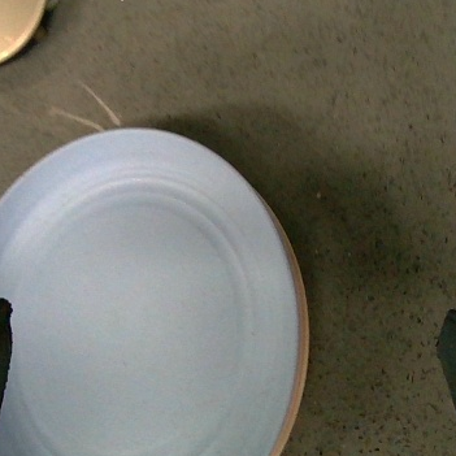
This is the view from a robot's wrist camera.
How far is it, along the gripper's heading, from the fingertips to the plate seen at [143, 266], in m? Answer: 0.162 m
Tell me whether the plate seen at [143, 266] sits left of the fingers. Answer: yes
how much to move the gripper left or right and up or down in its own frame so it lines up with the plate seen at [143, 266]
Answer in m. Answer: left by 0.027 m; down by 0.106 m
